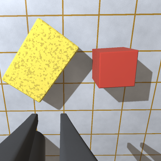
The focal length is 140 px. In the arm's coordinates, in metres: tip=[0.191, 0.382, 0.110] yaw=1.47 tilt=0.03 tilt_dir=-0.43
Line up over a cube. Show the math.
Cube: at (114, 67)
Where the gripper would land: (55, 78)
Offset right in the image ≈ 0.079 m
Offset up in the image ≈ 0.020 m
Image right, in the arm's axes = (cos(yaw), sin(yaw)) = (cos(1.47), sin(1.47)) = (0.101, 0.995)
Image up, in the arm's axes = (-sin(yaw), cos(yaw)) = (-0.995, 0.101)
Move = offset right × image right + offset up × image up = 0.079 × (0.101, 0.995) + 0.020 × (-0.995, 0.101) = (-0.012, 0.081) m
Goal = tip + move = (0.191, 0.382) + (-0.012, 0.081) = (0.179, 0.463) m
Length of the move = √((-0.012)² + 0.081²) = 0.082 m
Lined up before the move (within 0.02 m)? 0.082 ≥ 0.02, so no
